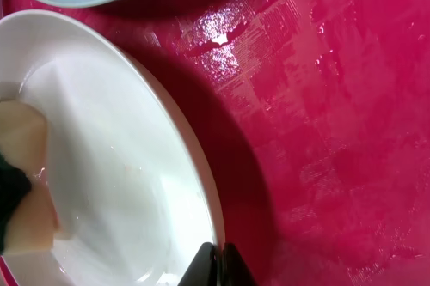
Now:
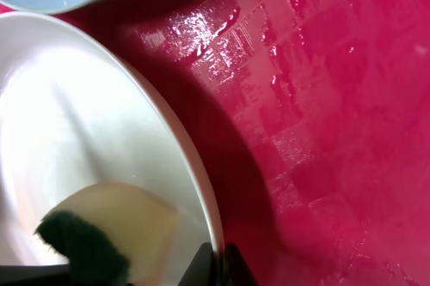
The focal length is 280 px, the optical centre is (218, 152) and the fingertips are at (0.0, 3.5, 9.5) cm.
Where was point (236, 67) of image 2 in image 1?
[280, 45]
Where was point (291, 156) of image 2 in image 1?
[335, 140]
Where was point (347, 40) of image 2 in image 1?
[408, 14]
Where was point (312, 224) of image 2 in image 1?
[352, 212]
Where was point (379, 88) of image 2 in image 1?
out of view
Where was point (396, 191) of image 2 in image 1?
out of view
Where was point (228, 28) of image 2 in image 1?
[272, 3]
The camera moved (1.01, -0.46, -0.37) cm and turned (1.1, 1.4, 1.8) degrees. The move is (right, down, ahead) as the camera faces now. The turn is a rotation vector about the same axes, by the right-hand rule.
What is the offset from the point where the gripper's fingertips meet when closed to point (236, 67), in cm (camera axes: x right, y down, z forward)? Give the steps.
Match in image 1: (280, 45)
Lens distortion: small
Without the rotation = (280, 45) rotated by (-1.1, -1.4, -1.8) degrees = (269, 50)
Shift in x = 269 - 236 = 33 px
Pixels from centre = 269 - 218 = 51 px
Depth = (focal length * move right - pixels from centre * move ahead) / shift = (280 * 1.01 - 51 * (-0.37)) / 33 = (282.8 - (-18.87)) / 33 = 301.67 / 33 = 9.1 cm
Right of the camera = (x - centre x) * depth / focal length = (236 - 218) * 9.1 / 280 = 0.6 cm
Down from the camera = (y - centre y) * depth / focal length = (67 - 152) * 9.1 / 280 = -2.8 cm
From the fingertips = (right, down, depth) - fingertips = (0.6, -2.8, 9.1) - (0.0, 3.5, 9.5) = (0.6, -6.3, -0.4) cm
Is that point where the fingertips would close? no
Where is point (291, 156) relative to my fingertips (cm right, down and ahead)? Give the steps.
Match in image 1: (335, 140)
Lens distortion: small
Without the rotation = (335, 140) rotated by (-1.1, -1.4, -1.8) degrees = (327, 142)
Shift in x = 327 - 291 = 36 px
Pixels from centre = 327 - 218 = 109 px
Depth = (focal length * move right - pixels from centre * move ahead) / shift = (280 * 1.01 - 109 * (-0.37)) / 36 = (282.8 - (-40.33)) / 36 = 323.13 / 36 = 9.0 cm
Right of the camera = (x - centre x) * depth / focal length = (291 - 218) * 9.0 / 280 = 2.3 cm
Down from the camera = (y - centre y) * depth / focal length = (156 - 152) * 9.0 / 280 = 0.1 cm
From the fingertips = (right, down, depth) - fingertips = (2.3, 0.1, 9.0) - (0.0, 3.5, 9.5) = (2.3, -3.4, -0.5) cm
Is that point where the fingertips would close? no
